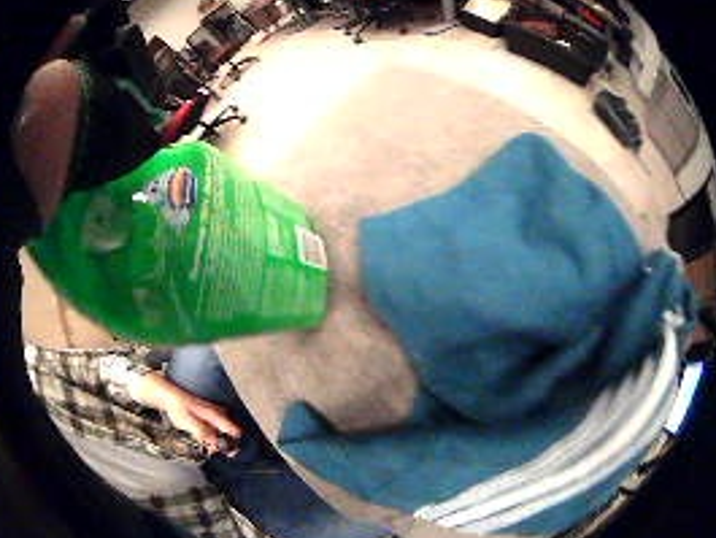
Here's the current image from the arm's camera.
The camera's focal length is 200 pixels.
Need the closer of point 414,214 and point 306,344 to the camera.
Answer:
point 414,214
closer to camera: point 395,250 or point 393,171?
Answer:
point 395,250
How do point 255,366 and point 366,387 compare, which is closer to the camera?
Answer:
point 366,387
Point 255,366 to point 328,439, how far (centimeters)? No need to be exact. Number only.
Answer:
12
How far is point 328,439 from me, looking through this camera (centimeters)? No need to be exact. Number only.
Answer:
14
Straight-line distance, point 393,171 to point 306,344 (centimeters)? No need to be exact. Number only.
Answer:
18
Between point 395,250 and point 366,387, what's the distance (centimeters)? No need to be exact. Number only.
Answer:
12
